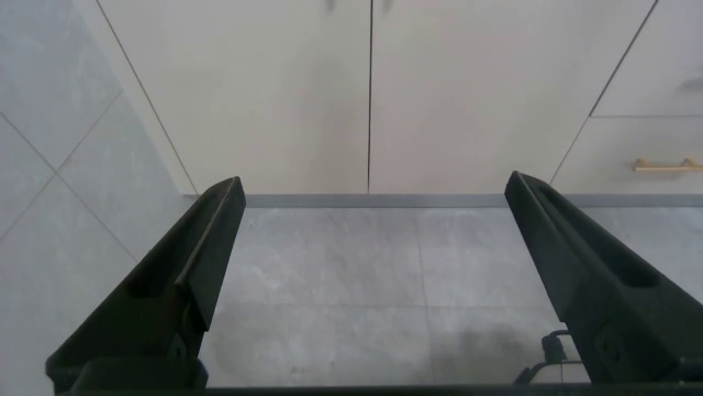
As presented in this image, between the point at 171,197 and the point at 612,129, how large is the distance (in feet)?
3.23

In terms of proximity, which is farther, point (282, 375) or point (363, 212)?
point (363, 212)

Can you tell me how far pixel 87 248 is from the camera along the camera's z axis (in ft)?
1.90

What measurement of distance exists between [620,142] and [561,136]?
132 millimetres

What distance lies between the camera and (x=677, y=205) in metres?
0.99

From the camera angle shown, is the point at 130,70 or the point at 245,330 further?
the point at 245,330

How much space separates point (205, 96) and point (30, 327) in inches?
17.64

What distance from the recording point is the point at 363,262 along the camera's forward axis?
92.3cm

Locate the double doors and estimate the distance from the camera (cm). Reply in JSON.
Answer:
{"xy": [275, 89], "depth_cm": 66.1}

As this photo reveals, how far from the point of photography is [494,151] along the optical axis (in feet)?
2.54

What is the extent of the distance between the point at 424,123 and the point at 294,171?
31.1 centimetres

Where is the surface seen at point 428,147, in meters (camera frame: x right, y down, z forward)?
(0.166, -0.119, 0.771)

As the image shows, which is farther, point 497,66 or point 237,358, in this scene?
point 237,358

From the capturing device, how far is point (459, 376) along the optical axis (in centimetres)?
74.6

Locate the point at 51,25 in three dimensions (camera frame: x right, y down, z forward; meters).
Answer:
(-0.430, -0.253, 0.501)

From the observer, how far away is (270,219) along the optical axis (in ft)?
3.33

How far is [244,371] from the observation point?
2.489ft

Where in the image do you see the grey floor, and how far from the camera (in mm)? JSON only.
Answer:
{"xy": [328, 274], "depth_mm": 903}

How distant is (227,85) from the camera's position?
653 mm
